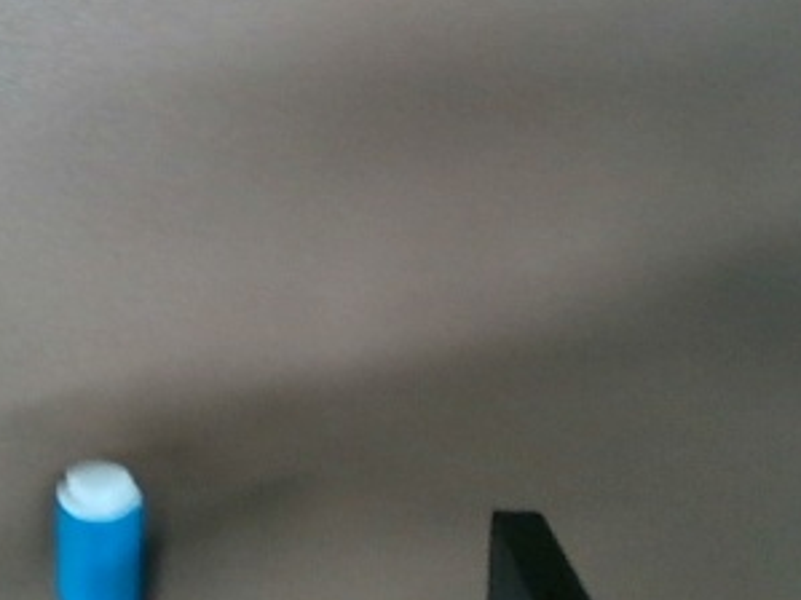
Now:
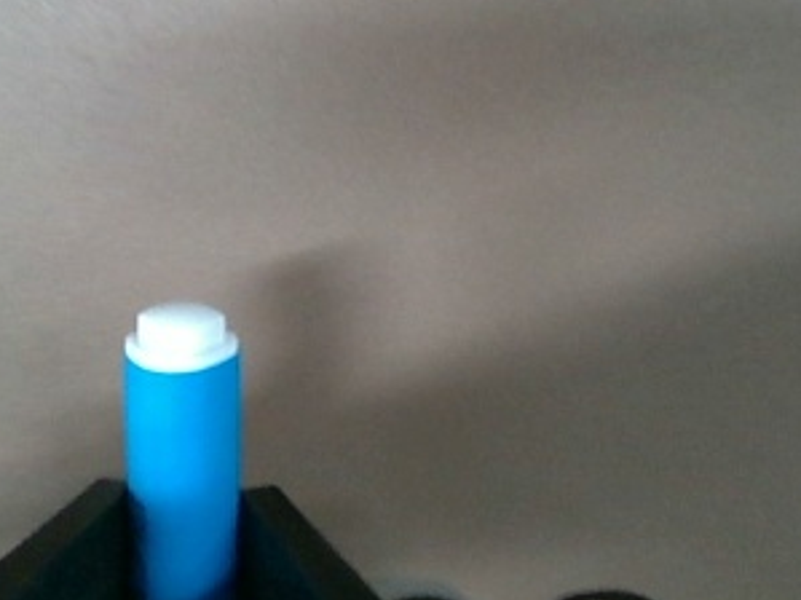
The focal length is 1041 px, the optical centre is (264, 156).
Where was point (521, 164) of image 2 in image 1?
[353, 247]
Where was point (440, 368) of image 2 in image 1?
[284, 427]
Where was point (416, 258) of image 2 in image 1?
[262, 329]
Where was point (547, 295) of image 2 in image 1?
[377, 362]
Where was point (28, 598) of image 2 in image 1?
on the gripper
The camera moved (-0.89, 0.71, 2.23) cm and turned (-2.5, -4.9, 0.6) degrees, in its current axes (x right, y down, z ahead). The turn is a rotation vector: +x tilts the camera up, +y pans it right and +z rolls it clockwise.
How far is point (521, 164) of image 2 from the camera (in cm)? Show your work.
Same point in image 1: (353, 247)
Lens distortion: small
Without the rotation = (353, 247) rotated by (2.5, 4.9, -0.6) degrees = (444, 201)
Disparity in x = 444 - 521 = -77 px
Pixels from centre = 444 - 264 = 180 px
Depth = (focal length · move right - pixels from centre · move ahead) / disparity = (1041 · (-0.89) - 180 · 2.23) / (-77) = (-926.49 - 401.4) / (-77) = -1327.89 / (-77) = 17.2 cm
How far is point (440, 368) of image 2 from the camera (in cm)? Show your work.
Same point in image 1: (284, 427)
Lens distortion: small
Without the rotation = (284, 427) rotated by (2.5, 4.9, -0.6) degrees = (375, 380)
Disparity in x = 375 - 440 = -65 px
Pixels from centre = 375 - 264 = 111 px
Depth = (focal length · move right - pixels from centre · move ahead) / disparity = (1041 · (-0.89) - 111 · 2.23) / (-65) = (-926.49 - 247.53) / (-65) = -1174.02 / (-65) = 18.1 cm
